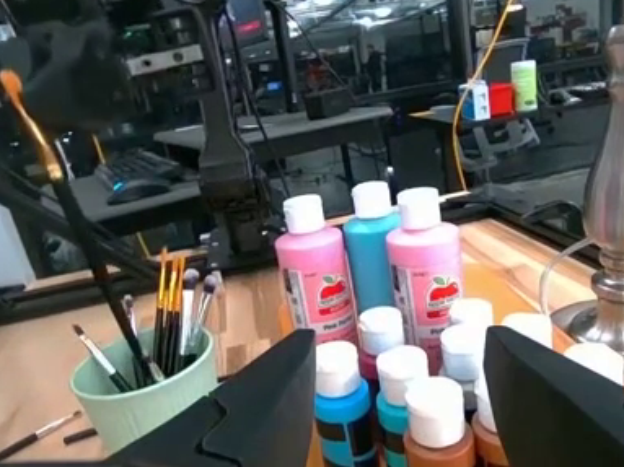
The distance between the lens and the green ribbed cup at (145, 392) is 281 mm.
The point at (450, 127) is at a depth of 2658 mm.
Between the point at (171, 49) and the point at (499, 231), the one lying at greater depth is the point at (499, 231).
